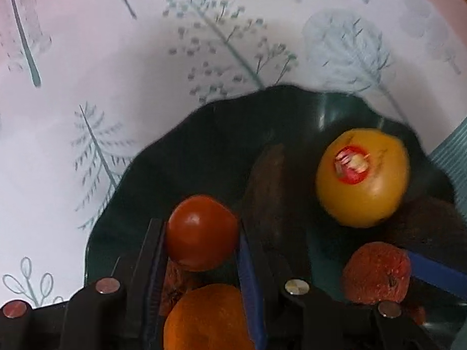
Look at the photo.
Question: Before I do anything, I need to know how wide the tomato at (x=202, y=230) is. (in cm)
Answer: Approx. 2.6 cm

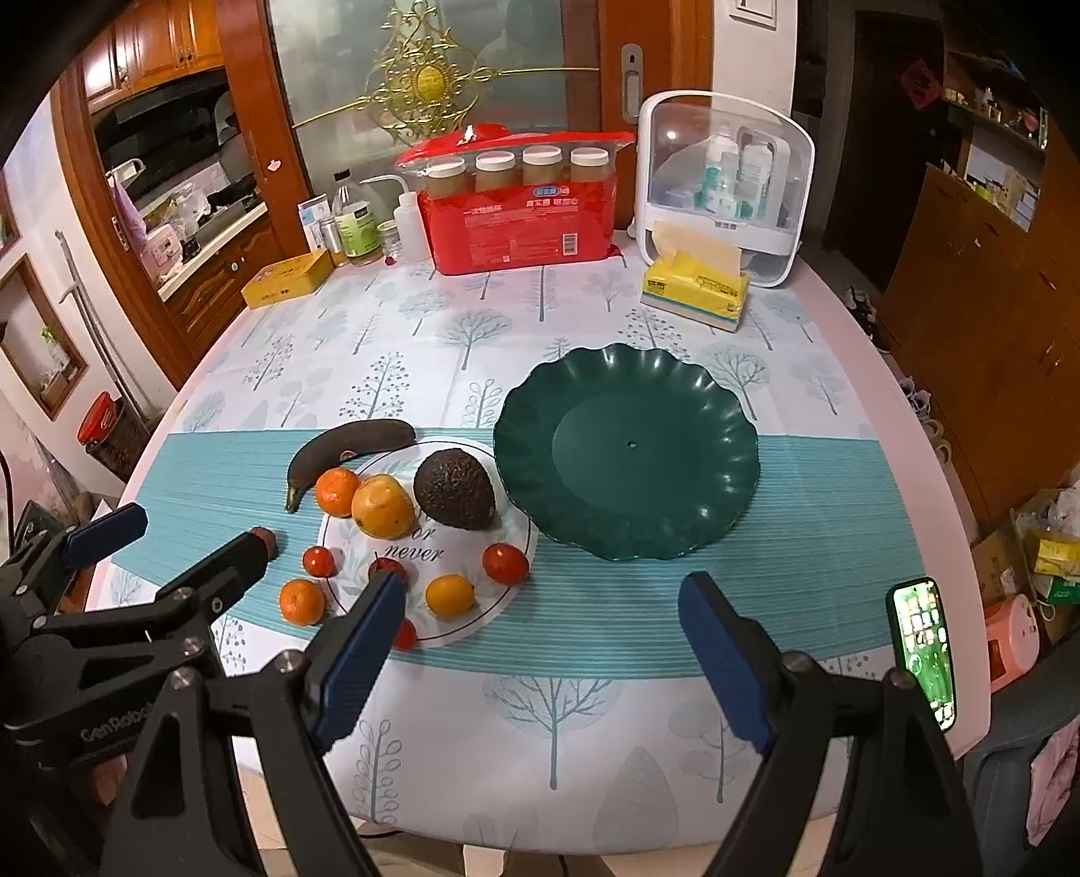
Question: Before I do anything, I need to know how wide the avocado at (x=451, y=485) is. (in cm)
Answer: Approx. 6.3 cm

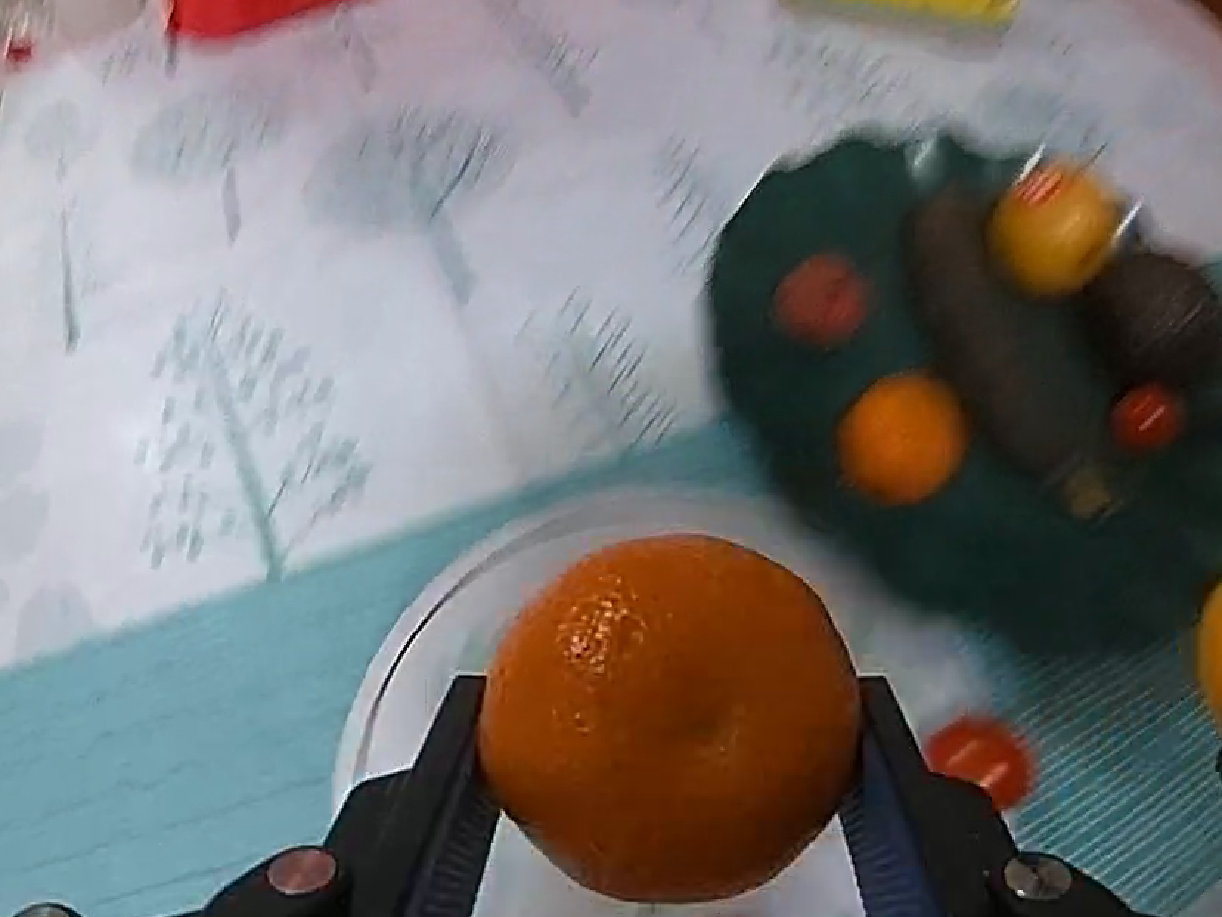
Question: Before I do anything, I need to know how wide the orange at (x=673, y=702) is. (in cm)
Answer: Approx. 4.3 cm

